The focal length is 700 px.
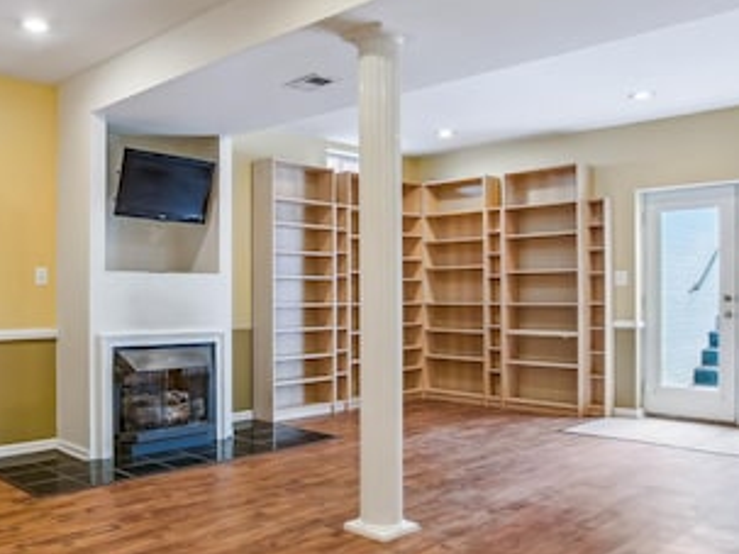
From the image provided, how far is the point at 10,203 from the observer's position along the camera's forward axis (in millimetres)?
4910

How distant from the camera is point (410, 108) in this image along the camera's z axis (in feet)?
19.9

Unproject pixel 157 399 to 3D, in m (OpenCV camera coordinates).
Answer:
(-1.62, 0.93, 5.13)

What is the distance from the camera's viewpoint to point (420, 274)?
26.5 feet

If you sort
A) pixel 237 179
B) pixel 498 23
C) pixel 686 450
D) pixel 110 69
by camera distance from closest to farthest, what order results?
pixel 498 23
pixel 110 69
pixel 686 450
pixel 237 179

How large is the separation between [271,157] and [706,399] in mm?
4531

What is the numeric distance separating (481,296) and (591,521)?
4109 millimetres

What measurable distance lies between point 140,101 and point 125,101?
0.10 meters

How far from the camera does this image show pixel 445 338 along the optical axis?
26.4 ft

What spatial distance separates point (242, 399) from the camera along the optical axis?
647 cm

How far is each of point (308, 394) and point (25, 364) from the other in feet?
9.21

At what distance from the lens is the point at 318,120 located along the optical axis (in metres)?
6.43

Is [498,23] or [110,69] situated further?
[110,69]

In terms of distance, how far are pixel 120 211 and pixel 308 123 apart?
2.13 meters

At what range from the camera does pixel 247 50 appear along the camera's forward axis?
371 centimetres

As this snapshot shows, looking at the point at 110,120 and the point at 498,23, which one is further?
the point at 110,120

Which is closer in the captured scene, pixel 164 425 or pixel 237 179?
pixel 164 425

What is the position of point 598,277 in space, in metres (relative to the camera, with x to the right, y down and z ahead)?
(2.18, 0.02, 7.06)

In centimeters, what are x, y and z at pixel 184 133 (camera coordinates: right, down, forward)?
(-151, -115, 556)

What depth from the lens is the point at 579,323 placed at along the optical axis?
275 inches

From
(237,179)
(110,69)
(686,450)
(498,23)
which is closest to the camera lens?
(498,23)

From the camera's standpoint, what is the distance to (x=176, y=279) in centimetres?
528

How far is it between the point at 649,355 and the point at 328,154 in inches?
146
